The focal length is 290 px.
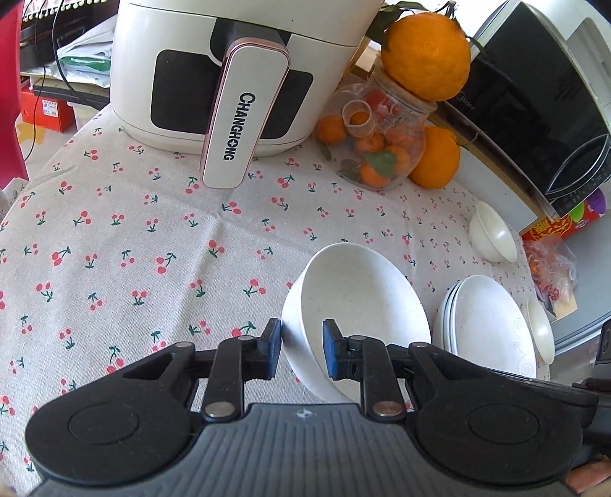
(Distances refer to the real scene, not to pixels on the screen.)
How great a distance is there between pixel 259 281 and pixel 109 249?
0.116 m

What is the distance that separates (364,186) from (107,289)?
10.85 inches

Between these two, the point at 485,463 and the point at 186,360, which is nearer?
the point at 485,463

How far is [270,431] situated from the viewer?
0.171ft

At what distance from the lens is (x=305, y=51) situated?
169mm

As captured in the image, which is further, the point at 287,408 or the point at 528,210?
the point at 528,210

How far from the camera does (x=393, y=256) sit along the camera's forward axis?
28.2 cm

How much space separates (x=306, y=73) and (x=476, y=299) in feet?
0.942

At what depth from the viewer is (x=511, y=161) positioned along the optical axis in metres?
0.397

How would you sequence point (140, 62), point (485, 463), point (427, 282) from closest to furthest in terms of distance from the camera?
point (485, 463), point (140, 62), point (427, 282)

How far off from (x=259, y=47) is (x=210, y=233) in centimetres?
13.8

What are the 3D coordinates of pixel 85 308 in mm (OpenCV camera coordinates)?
(-142, 32, 144)

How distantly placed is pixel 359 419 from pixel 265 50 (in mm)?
159

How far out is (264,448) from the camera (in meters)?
0.047

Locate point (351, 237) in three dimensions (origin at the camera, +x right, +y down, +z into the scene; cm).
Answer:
(4.7, -2.1, 27.1)

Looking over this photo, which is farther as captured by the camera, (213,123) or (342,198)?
(342,198)

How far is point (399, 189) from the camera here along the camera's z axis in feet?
1.149

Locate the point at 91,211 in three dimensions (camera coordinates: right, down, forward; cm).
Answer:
(-16.5, -3.7, 17.4)

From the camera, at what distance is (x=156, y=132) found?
203 millimetres

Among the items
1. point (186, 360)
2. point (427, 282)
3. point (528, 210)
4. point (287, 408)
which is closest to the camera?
point (287, 408)

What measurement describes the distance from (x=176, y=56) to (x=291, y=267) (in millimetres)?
185

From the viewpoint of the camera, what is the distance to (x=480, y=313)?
280 millimetres

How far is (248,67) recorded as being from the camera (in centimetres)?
12.4
